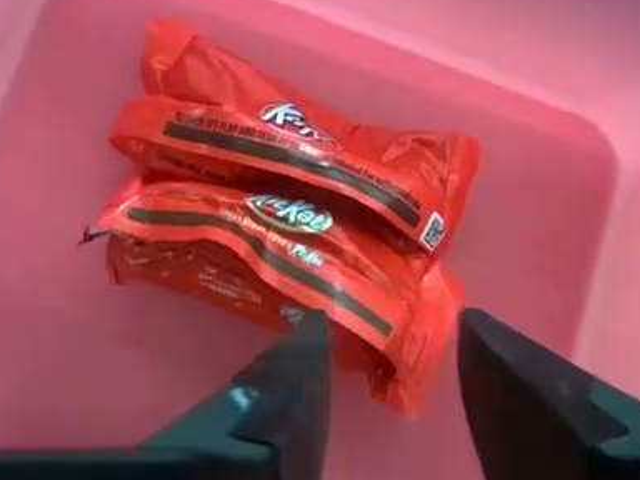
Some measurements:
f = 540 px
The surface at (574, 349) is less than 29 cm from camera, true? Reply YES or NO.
YES.
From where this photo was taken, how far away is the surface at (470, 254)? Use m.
I'd say 0.149 m.
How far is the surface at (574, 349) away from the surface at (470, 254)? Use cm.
It comes to 3.9 cm.
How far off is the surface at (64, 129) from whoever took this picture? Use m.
Approximately 0.145 m.
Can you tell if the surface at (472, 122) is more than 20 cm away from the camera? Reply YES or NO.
NO.
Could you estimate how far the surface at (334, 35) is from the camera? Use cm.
Close to 15.1 cm.
